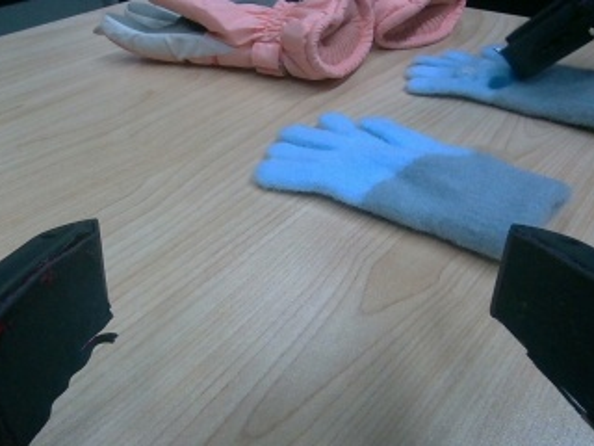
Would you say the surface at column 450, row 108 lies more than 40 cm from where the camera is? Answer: nope
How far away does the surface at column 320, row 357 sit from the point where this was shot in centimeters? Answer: 13.3
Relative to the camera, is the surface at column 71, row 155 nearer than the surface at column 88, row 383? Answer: nope
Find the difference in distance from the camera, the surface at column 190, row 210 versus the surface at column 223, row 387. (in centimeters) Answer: 6.3
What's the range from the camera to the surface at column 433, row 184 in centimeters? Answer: 18.3
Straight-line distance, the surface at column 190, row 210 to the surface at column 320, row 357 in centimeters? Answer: 9.4
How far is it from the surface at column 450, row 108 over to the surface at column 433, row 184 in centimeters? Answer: 10.0
